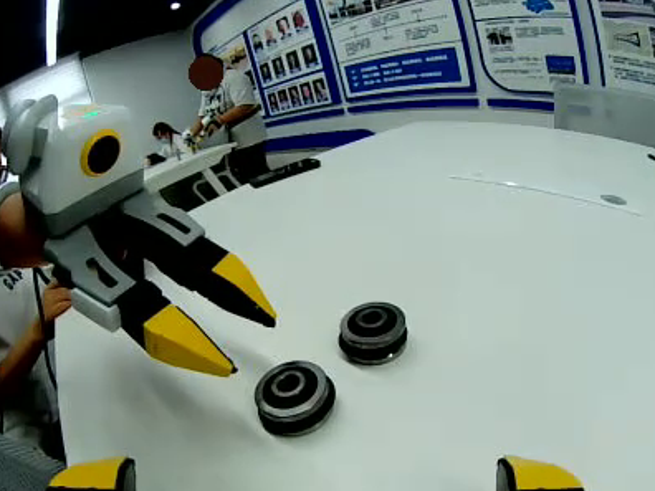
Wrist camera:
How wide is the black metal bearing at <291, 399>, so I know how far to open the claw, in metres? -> 0.043 m.
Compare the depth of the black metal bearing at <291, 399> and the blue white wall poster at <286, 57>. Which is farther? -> The blue white wall poster.
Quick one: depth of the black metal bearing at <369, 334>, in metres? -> 0.209 m.
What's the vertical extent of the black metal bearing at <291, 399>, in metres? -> 0.021 m.
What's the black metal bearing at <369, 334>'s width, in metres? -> 0.041 m.
